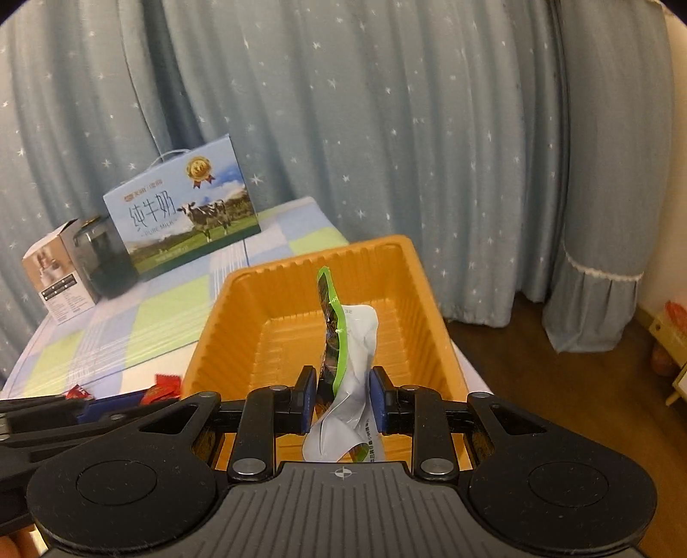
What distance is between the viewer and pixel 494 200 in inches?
37.04

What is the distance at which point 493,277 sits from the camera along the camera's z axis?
112.3cm

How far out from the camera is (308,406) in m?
0.097

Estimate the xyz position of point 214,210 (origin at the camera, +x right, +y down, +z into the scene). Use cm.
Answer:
(-24.4, -16.3, 55.9)

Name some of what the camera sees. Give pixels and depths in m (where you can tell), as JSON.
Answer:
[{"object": "orange plastic tray", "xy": [223, 326], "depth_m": 0.306}, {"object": "milk carton box", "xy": [184, 215], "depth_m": 0.543}, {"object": "green-edged snack pouch", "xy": [344, 364], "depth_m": 0.130}, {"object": "small white box", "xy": [59, 274]}, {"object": "wooden floor", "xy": [558, 386], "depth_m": 0.975}]

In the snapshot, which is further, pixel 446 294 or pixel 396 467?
pixel 446 294

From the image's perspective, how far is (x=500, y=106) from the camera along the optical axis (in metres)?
0.753

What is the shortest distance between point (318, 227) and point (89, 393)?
0.471 m

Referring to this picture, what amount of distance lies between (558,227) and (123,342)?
1.401 metres

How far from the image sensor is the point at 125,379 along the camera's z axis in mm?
347

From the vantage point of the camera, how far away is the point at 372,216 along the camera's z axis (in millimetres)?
890

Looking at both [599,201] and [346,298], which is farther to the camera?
[599,201]

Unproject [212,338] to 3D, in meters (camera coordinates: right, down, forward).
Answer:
(-0.123, 0.039, 0.284)

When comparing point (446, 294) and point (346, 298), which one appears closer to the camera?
point (346, 298)

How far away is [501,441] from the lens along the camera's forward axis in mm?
62

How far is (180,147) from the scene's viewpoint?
0.659 m

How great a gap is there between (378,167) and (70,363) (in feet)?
2.760

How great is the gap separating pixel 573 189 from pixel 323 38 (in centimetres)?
91.5
